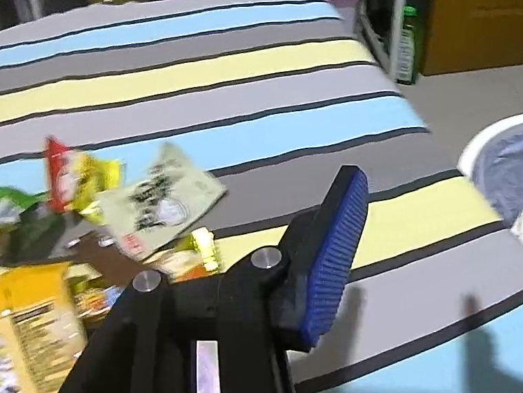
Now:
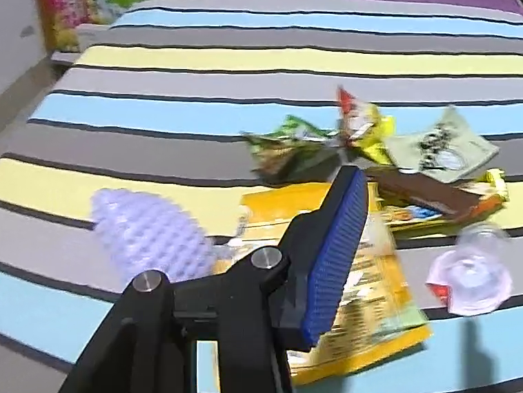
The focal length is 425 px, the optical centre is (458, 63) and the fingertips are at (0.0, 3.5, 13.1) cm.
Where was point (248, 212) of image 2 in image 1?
out of view
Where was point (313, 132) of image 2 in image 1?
[17, 206]
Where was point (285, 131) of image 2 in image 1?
out of view
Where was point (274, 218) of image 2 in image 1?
[0, 311]
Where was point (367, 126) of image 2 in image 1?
[75, 184]
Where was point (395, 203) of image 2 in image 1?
[99, 283]
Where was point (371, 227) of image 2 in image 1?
[63, 322]
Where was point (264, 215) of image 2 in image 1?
out of view
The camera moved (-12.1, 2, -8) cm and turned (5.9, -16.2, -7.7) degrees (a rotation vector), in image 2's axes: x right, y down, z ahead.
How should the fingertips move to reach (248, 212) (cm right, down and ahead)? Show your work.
In image 1: out of view, so can't triangulate
Estimated depth ≈ 21.2 cm
Right of the camera ≈ -12.0 cm
Down from the camera ≈ 8.5 cm
From the fingertips = (right, down, depth) - fingertips = (-12.0, 8.5, 21.2) - (0.0, 3.5, 13.1) = (-12.0, 5.0, 8.1) cm
Is that point where the fingertips would close? no
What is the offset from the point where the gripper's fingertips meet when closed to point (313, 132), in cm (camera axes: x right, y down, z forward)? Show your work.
In image 1: (17, 206)
Lens distortion: too large to triangulate
Estimated depth ≈ 26.7 cm
Right of the camera ≈ -9.6 cm
Down from the camera ≈ 4.6 cm
From the fingertips = (right, down, depth) - fingertips = (-9.6, 4.6, 26.7) - (0.0, 3.5, 13.1) = (-9.6, 1.1, 13.6) cm
Is that point where the fingertips would close? no
